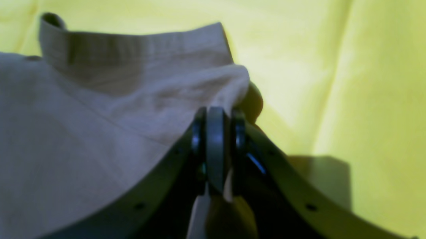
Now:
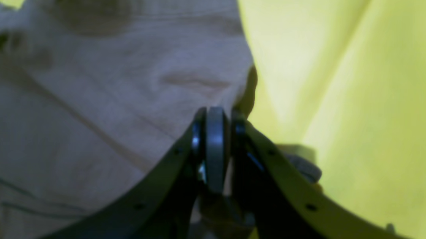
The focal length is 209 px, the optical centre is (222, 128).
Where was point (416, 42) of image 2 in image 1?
[376, 130]
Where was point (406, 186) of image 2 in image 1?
out of view
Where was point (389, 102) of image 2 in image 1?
[361, 200]
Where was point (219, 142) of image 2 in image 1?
moved
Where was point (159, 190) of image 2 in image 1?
on the gripper
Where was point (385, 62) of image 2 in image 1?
[348, 157]
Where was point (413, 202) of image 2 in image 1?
out of view
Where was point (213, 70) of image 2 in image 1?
hidden
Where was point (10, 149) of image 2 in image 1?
out of view
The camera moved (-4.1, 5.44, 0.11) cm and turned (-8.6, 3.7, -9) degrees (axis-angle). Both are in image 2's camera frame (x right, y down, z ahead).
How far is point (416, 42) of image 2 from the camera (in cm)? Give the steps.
In image 1: (376, 130)
Lens distortion: small
With the camera's turn undone = (376, 130) rotated by (8.6, -3.7, 9) degrees = (357, 121)
Parallax in y = 121 − 42 = 79 px
Pixels from centre = 121 − 128 = -7 px
Depth = (focal length × move down − pixels from centre × move ahead) ÷ parallax = (209 × 5.44 − (-7) × 0.11) ÷ 79 = (1136.96 − (-0.77)) ÷ 79 = 1137.73 ÷ 79 = 14.4 cm
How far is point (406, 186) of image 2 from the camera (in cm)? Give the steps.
In image 1: out of view, so can't triangulate
Estimated depth ≈ 13.8 cm
